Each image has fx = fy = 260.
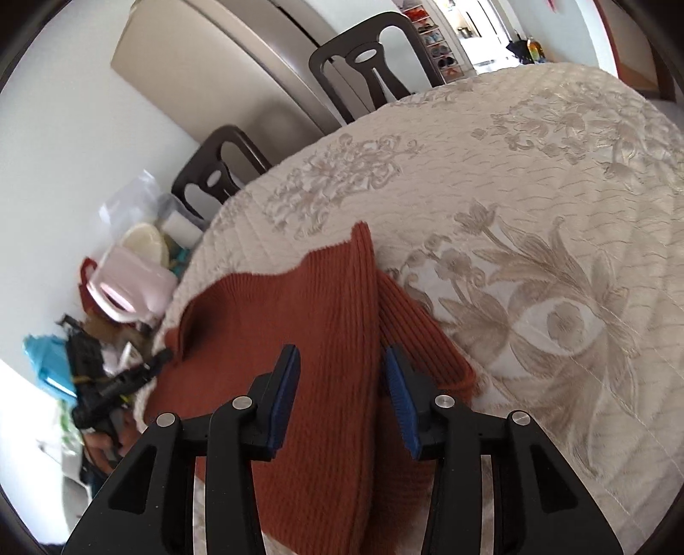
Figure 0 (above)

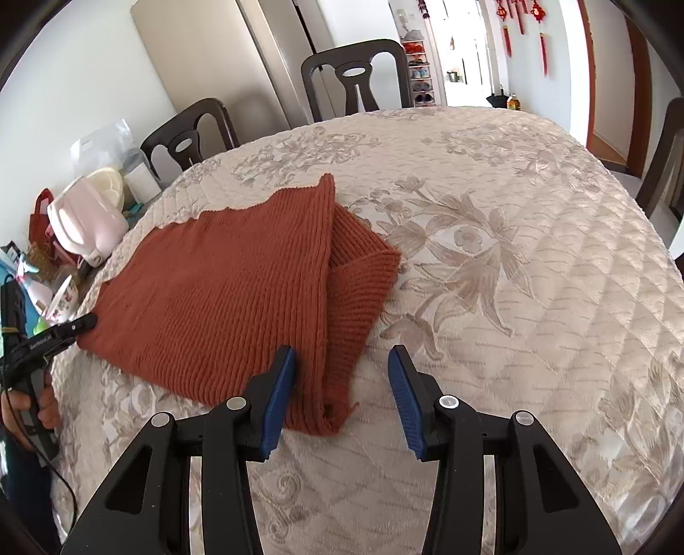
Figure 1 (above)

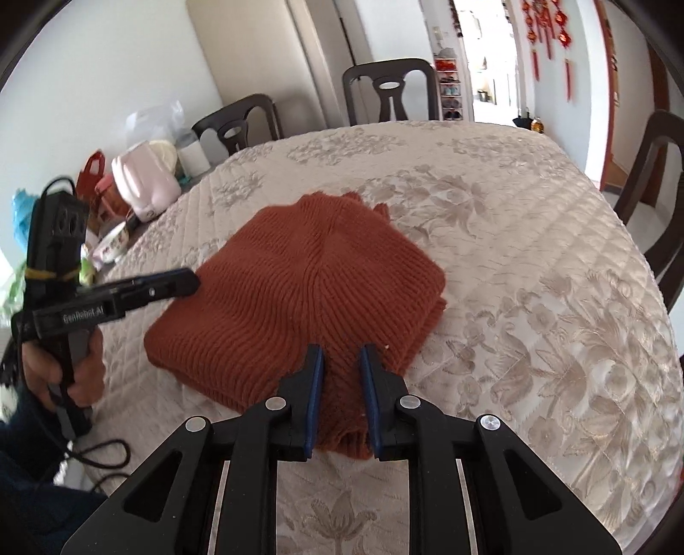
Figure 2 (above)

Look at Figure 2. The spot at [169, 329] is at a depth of 6 inches.
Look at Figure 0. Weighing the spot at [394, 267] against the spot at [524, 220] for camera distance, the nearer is the spot at [524, 220].
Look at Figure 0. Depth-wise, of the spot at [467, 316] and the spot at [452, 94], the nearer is the spot at [467, 316].
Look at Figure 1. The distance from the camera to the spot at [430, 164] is 9 inches.
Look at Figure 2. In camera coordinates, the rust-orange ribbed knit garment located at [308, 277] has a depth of 6 inches.
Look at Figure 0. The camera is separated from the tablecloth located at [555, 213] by 4 inches.
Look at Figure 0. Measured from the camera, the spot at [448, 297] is 5 inches away.
